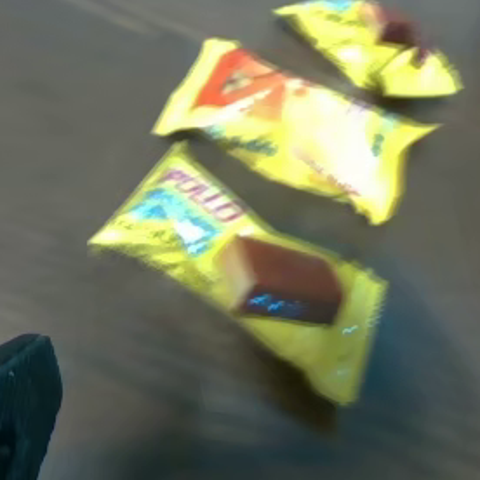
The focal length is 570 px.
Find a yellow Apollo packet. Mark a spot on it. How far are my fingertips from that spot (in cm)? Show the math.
Where the fingertips would meet: at (307, 367), depth: about 9.5 cm
Yellow Apollo packet: at (327, 143), depth: about 24.8 cm
Ahead = object depth - fingertip depth = 24.8 - 9.5 = 15.3 cm
Right of the fingertips: about 0.7 cm
Down from the fingertips: about -4.4 cm
Distance = sqrt(ahead^2 + right^2 + down^2) = sqrt(15.3^2 + 0.7^2 + (-4.4)^2) = 15.9 cm
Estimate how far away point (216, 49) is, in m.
0.28
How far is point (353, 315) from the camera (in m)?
0.21
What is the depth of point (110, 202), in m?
0.23
